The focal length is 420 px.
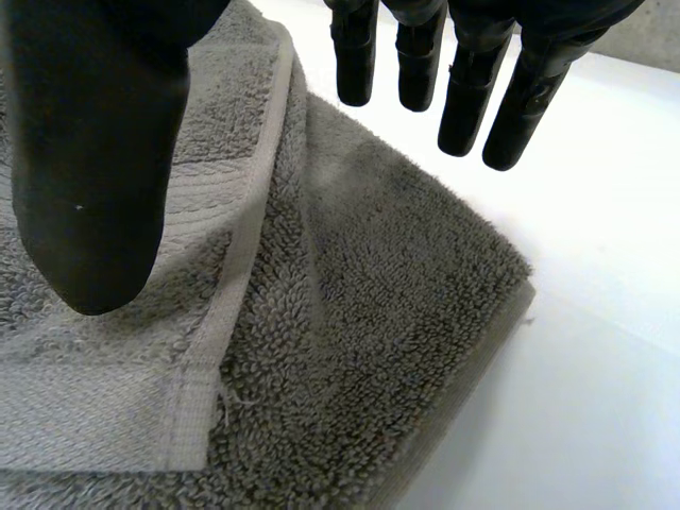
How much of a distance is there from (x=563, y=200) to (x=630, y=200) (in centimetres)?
5.5

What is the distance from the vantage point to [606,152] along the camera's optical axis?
0.385m

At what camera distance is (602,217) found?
0.322m

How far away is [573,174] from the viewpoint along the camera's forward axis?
36.0 centimetres

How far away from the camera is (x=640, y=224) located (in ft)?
1.037

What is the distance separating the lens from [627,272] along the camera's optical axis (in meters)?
0.283

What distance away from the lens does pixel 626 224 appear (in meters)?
0.316

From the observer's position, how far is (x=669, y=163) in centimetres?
37.4

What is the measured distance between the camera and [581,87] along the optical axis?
0.478 meters

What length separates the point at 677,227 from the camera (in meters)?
0.314

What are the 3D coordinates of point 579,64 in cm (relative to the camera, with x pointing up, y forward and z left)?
(23.7, 52.4, -30.8)

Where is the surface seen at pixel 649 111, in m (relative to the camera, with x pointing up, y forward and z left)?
(0.150, 0.443, -0.335)

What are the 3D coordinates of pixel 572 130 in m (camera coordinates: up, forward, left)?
(0.120, 0.410, -0.233)
